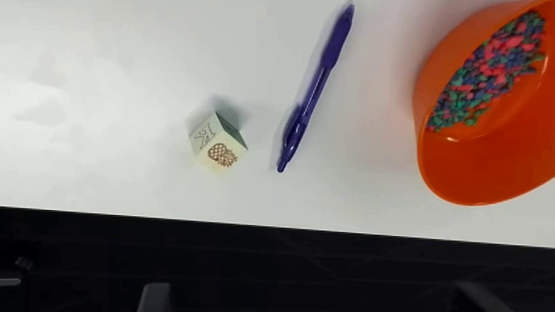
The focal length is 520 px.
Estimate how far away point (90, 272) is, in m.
1.486
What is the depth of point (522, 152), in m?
0.453
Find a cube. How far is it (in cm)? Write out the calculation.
Location: (218, 142)
Edge pixels: (199, 126), (235, 162)
Size in pixels = √((235 - 199)² + (162 - 126)²) = 51 px
True size ≈ 4.0 cm
Distance from the camera = focal length × true size / size in pixels = 520 × 4.0 / 51 = 40.8 cm
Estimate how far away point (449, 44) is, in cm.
38.4
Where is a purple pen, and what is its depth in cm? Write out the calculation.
Location: (299, 118)
Edge pixels: (277, 168), (351, 4)
Size in pixels = √((351 - 277)² + (168 - 4)²) = 180 px
True size ≈ 13.8 cm
Distance from the camera = focal length × true size / size in pixels = 520 × 13.8 / 180 = 39.9 cm
